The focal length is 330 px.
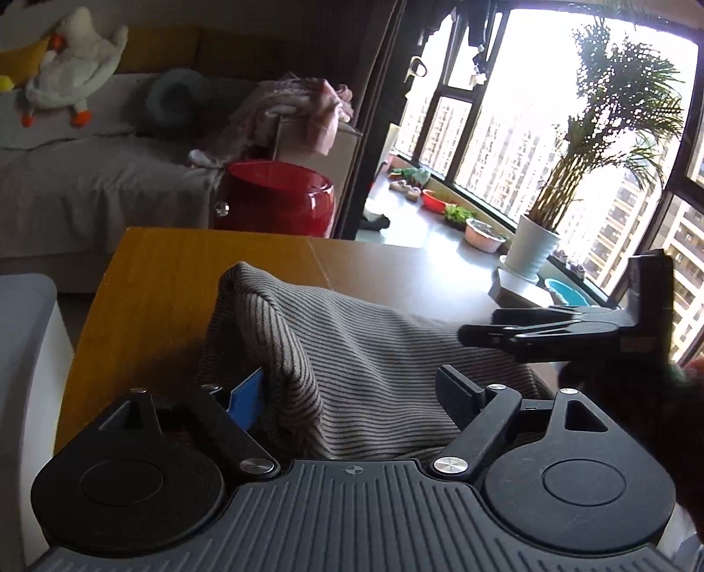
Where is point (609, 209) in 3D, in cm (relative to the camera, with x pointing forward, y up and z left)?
(164.5, 53.7, -170.4)

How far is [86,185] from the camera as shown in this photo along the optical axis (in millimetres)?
653

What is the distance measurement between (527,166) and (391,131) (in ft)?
4.473

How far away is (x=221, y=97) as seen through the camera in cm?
115.0

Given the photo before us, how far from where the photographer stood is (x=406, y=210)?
2670mm

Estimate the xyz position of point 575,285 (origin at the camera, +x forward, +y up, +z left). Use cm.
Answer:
(189.6, 3.6, -153.2)

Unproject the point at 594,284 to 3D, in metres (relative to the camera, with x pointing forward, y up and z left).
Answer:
(1.836, 0.042, -1.677)

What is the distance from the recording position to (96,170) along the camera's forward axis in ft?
2.318

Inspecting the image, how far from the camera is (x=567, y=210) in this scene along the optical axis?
1.897 metres

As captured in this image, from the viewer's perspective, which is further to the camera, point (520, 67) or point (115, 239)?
point (520, 67)

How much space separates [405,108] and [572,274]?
118.43 inches

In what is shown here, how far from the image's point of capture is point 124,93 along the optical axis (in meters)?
0.947

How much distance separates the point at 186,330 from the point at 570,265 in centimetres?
240.1

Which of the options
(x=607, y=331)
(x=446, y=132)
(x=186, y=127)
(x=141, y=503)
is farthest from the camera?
(x=446, y=132)

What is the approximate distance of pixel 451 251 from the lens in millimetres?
2170

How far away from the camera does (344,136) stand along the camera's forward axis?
87.4 cm

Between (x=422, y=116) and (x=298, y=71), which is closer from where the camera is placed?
(x=298, y=71)

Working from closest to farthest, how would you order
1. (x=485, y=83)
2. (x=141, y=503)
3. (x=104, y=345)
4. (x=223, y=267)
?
1. (x=141, y=503)
2. (x=104, y=345)
3. (x=223, y=267)
4. (x=485, y=83)

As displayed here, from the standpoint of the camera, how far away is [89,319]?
0.789 ft

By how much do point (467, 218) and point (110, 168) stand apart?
2.525 metres

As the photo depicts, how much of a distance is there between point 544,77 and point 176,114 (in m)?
2.707

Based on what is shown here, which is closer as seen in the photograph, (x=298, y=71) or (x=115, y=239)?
(x=115, y=239)

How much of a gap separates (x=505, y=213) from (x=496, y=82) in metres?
1.301
